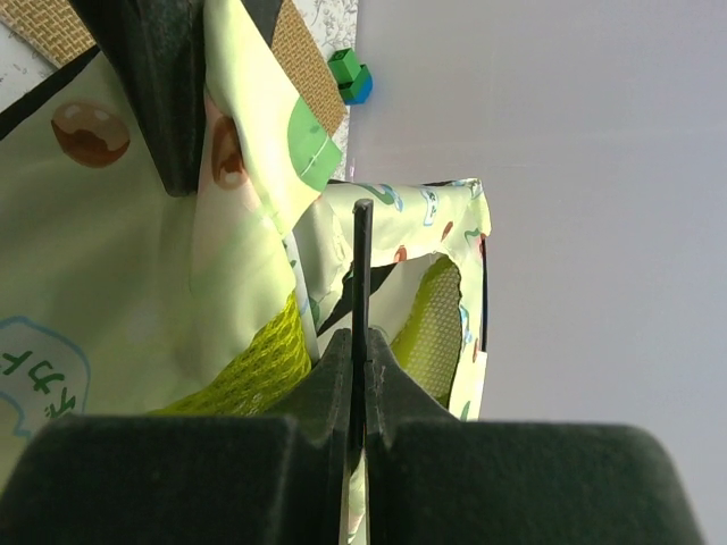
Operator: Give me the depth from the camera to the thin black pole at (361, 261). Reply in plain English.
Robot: Around 10.7 centimetres.
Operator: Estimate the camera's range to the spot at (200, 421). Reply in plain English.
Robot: Estimated at 3.4 centimetres.
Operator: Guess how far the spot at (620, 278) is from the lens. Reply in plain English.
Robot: It's roughly 55.9 centimetres from the lens.
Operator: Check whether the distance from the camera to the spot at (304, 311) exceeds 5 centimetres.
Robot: yep
